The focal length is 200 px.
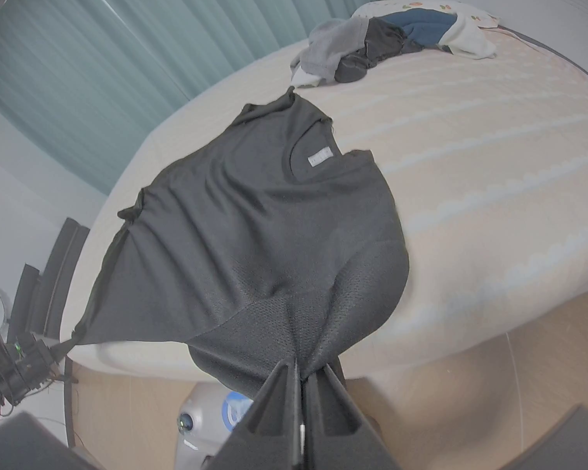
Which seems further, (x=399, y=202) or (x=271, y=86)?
(x=271, y=86)

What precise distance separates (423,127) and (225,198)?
0.905 ft

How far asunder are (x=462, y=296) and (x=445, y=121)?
226mm

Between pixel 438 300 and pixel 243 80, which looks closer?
pixel 438 300

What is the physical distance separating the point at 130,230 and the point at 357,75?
0.578m

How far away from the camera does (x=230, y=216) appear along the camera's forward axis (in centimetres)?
24.1

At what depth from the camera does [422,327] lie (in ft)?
0.406

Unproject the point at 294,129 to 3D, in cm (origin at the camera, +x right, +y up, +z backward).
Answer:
(0.1, 16.8, -30.3)

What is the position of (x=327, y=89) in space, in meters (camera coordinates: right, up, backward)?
(0.066, 0.295, -0.358)

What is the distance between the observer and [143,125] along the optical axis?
135.9 centimetres

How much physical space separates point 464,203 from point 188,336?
1.013 ft

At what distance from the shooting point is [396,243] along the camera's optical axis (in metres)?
0.148

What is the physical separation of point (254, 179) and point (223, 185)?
0.054 metres

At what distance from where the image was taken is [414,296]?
0.132 meters

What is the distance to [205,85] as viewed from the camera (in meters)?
1.256

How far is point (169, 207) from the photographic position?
1.108 feet

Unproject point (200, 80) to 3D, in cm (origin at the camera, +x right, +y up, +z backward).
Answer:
(-68.5, 116.0, -121.1)

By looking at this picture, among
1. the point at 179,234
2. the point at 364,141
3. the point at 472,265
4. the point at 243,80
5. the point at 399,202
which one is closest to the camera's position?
the point at 472,265

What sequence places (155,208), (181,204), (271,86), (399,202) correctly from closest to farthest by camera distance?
(399,202) < (181,204) < (155,208) < (271,86)

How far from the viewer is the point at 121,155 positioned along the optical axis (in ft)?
4.963

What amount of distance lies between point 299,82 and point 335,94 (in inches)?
4.51

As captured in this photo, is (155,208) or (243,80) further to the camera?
(243,80)

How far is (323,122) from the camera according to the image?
28.8 centimetres
